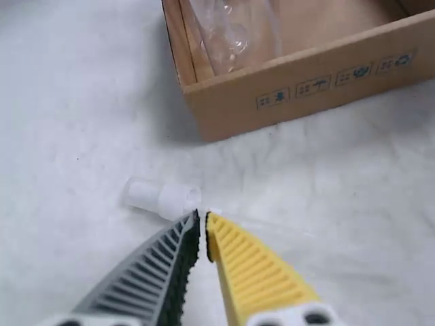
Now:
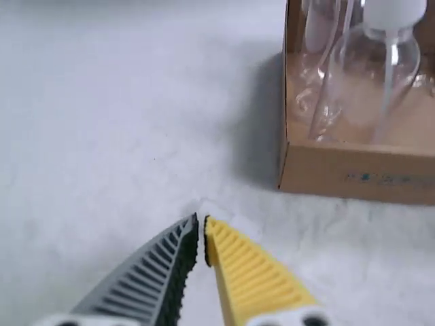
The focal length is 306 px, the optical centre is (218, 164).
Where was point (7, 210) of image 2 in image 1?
out of view
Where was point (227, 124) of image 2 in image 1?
[140, 95]
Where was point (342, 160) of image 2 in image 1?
[249, 85]
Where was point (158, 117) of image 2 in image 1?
[68, 115]
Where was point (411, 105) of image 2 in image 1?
[316, 5]
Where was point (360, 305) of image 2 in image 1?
[316, 221]
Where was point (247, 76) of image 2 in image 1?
[147, 39]
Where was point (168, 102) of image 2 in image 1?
[74, 96]
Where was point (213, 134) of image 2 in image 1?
[129, 110]
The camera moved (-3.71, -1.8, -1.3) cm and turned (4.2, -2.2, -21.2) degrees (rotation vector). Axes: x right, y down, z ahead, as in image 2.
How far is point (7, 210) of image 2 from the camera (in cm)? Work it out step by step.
Same point in image 1: out of view, so can't triangulate
Depth by eye ≈ 21.1 cm
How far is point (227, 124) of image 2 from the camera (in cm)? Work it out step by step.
Same point in image 1: (140, 95)
Lens distortion: small
With the camera's turn undone = (140, 95) rotated by (-4.2, 2.2, 21.2) degrees = (179, 97)
Parallax in x = 179 − 227 = -48 px
Pixels from centre = 179 − 218 = -39 px
Depth = (focal length × move right − pixels from centre × move ahead) ÷ parallax = (306 × (-3.71) − (-39) × (-1.3)) ÷ (-48) = (-1135.26 − 50.7) ÷ (-48) = -1185.96 ÷ (-48) = 24.7 cm
